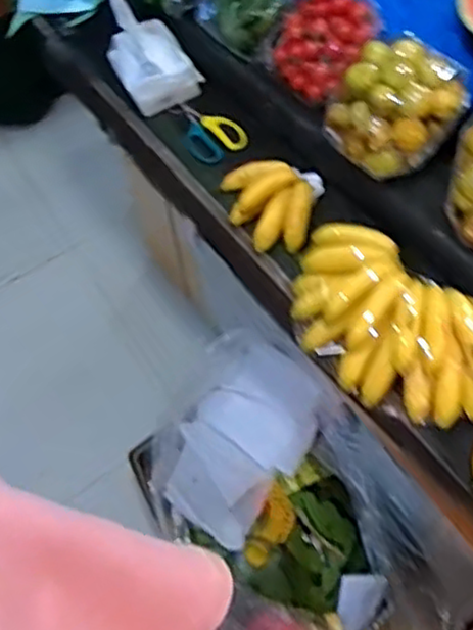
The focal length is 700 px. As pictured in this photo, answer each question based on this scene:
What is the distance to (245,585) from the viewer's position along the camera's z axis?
128.2 centimetres

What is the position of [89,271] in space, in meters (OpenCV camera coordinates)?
(-0.435, -0.139, 2.076)

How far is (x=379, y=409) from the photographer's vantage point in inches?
29.63

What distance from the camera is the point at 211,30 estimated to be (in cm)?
99.1

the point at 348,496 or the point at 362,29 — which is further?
the point at 348,496

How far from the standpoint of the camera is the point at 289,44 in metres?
0.88

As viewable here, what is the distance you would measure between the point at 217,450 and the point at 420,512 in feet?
1.23

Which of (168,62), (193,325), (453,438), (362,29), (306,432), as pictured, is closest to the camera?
(453,438)

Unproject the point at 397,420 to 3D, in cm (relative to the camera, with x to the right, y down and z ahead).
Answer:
(16.5, 10.1, 74.5)

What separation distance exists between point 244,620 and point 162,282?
2.942 feet

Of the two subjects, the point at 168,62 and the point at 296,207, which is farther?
the point at 168,62

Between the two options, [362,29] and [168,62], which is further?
[168,62]

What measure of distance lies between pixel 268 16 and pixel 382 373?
502 mm

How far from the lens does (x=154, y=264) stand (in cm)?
189.6

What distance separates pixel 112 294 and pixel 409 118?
4.603 feet

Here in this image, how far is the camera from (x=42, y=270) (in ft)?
6.97

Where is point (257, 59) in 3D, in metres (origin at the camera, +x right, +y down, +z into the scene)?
(0.031, -0.362, 0.937)

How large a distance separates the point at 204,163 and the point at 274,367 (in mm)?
493

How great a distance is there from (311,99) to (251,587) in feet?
2.73

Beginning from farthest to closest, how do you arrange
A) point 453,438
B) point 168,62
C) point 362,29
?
1. point 168,62
2. point 362,29
3. point 453,438

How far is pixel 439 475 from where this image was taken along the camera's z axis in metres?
0.73

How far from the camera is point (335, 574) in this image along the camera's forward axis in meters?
1.29

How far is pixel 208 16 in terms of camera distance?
97.9cm
